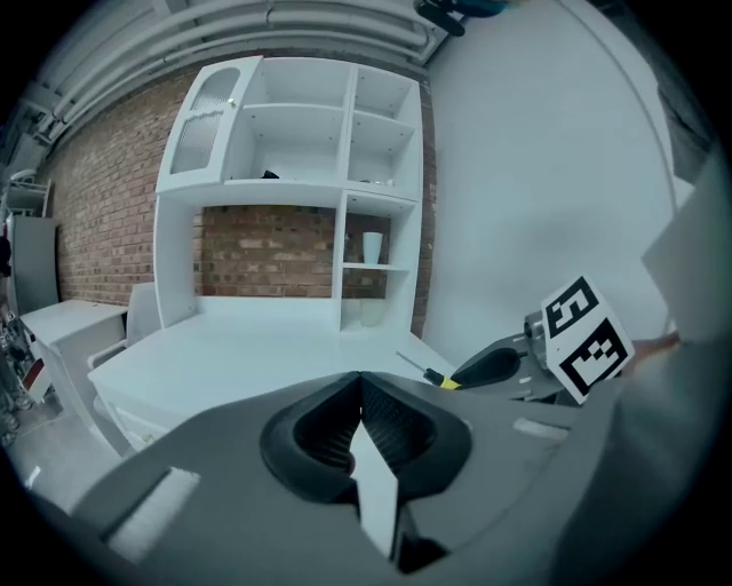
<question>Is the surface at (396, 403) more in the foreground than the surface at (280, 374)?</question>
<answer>Yes.</answer>
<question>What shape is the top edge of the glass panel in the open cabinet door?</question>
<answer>The top edge of the glass panel is a rounded arch.</answer>
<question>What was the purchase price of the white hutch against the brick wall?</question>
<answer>The purchase price of the hutch cannot be determined from the photo.</answer>
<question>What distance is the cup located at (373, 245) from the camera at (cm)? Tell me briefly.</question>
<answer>It's about 67.7 centimetres away.</answer>
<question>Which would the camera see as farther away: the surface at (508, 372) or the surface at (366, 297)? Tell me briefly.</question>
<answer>Farther: the surface at (366, 297)</answer>
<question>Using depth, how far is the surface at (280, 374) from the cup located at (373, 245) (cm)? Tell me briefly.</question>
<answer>Straight line: 54.7 centimetres.</answer>
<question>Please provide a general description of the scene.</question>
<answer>A wide-angle view shows a white desk with a hutch of open shelves standing against a brick wall, with pipes running overhead. Dark gripper fingers are visible at the bottom, and another gripper bearing black-and-white square markers is on the right, near a tool with a yellow and black handle. A smaller white table and a chair stand to the left.</answer>
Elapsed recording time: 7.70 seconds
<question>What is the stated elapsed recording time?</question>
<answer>The stated elapsed recording time is 7.70 seconds.</answer>
